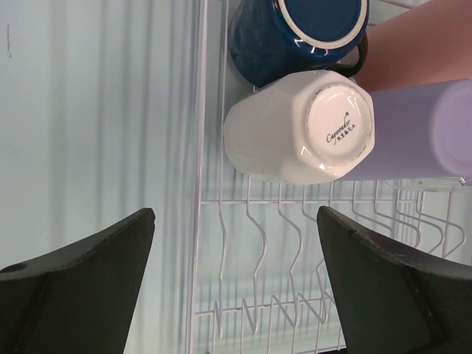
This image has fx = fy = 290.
After releasing the lavender tumbler, which way in the camera image should the wrist move to get to the blue mug at (279, 38), right or left?
left
Sweeping a ruler's edge top-to-bottom across the picture, which object does it meet first, the lavender tumbler or the blue mug at (279, 38)?
the blue mug
Seen from the camera, to align the gripper with the lavender tumbler, should I move the gripper right or left?
right
If your eyes travel down the frame, which of the blue mug at (279, 38) or the white mug at (302, 130) is the final one they meet?
the white mug
